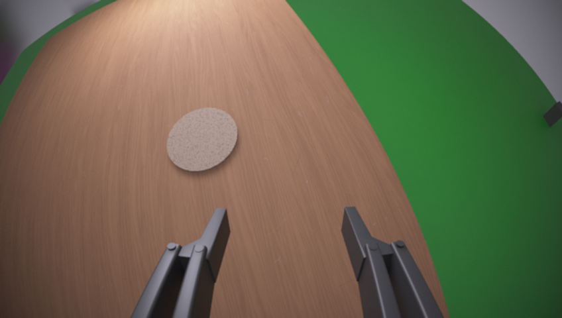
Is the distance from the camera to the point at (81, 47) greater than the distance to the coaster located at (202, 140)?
yes
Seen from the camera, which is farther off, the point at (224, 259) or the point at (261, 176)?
point at (261, 176)
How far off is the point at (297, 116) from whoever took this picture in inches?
12.8
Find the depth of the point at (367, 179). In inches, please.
11.0
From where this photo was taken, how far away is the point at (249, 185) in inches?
10.9
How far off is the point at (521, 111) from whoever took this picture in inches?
55.4
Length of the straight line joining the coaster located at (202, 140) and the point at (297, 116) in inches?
5.3
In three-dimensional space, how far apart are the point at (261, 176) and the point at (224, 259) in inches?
4.3
